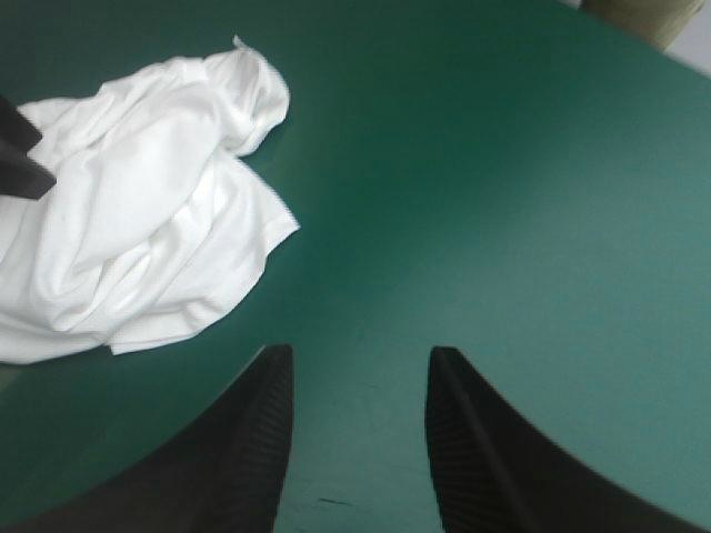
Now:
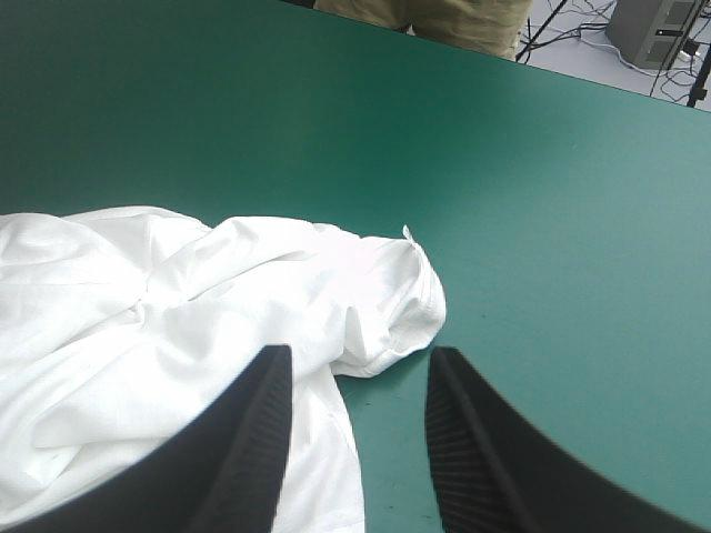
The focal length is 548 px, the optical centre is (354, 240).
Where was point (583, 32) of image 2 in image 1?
out of view
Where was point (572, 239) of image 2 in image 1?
[702, 357]
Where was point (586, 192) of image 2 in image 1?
out of view
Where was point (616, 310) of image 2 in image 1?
out of view
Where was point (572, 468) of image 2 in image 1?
on the gripper
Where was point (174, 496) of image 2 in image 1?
on the gripper
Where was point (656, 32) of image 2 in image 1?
out of view
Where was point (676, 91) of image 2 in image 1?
out of view
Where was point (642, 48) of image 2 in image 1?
out of view
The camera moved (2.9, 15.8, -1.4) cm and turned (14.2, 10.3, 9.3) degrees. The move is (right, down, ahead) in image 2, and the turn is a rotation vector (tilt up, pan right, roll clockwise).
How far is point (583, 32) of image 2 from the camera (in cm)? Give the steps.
In image 1: out of view, so can't triangulate
Depth ~ 276.3 cm
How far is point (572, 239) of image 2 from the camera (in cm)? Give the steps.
In image 1: (702, 357)
Lens distortion: small
Corrected for the turn = (702, 357) rotated by (-14.2, -10.3, -9.3) degrees = (620, 439)
Parallax in y = 439 - 239 = 200 px
Pixels from centre = 439 - 240 = 199 px
Depth = (focal length * move down - pixels from centre * move ahead) / parallax = (548 * 15.8 - 199 * (-1.4)) / 200 = (8658.4 - (-278.6)) / 200 = 8937 / 200 = 44.7 cm
